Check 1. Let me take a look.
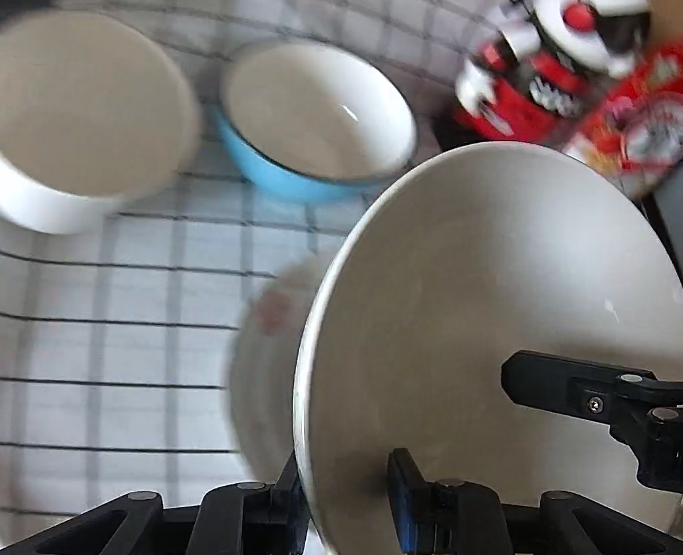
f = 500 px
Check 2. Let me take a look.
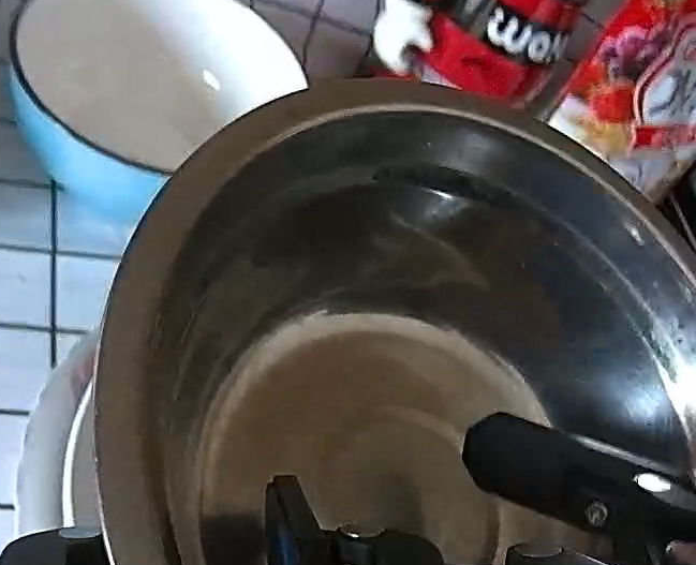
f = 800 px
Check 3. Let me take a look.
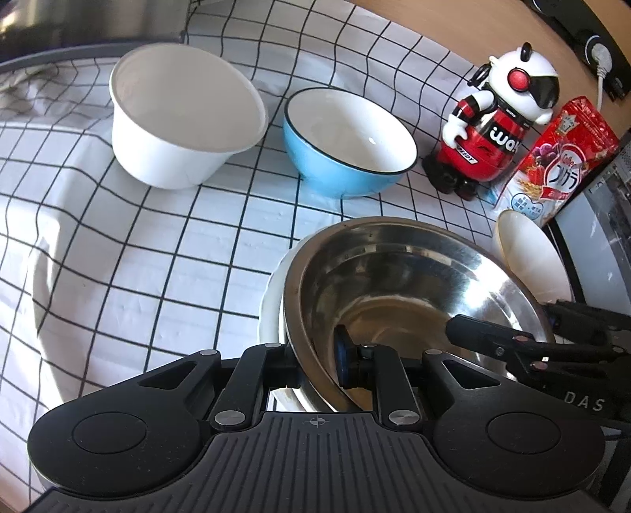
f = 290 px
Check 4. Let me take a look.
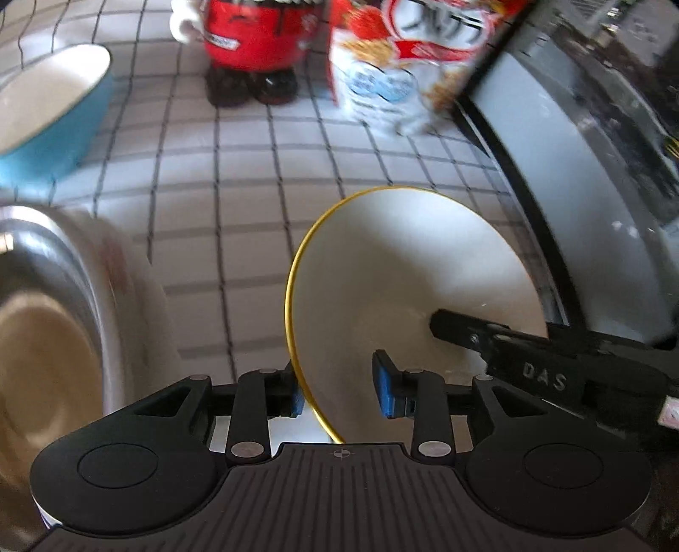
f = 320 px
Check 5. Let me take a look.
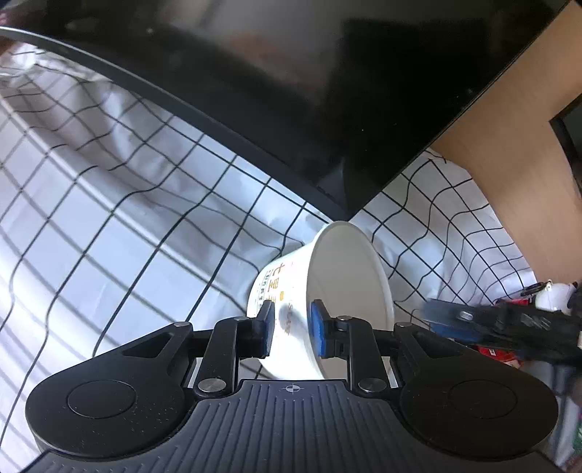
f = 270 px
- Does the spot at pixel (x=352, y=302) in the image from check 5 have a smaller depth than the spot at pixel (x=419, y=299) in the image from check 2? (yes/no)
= yes
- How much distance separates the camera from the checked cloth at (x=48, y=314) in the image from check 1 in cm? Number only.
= 27.0
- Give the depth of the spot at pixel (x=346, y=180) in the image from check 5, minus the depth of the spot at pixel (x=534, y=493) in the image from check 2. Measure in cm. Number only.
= 3.8
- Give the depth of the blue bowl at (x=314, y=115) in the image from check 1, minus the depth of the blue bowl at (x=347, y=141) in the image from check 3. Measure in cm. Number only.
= 6.2
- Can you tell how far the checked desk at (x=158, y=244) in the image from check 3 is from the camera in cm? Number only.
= 22.0
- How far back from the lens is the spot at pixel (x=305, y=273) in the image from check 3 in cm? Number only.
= 14.7
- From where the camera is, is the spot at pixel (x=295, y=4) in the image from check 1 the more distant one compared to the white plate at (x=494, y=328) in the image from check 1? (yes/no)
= yes
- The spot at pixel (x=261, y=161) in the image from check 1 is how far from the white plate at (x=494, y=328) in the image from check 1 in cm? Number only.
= 17.9
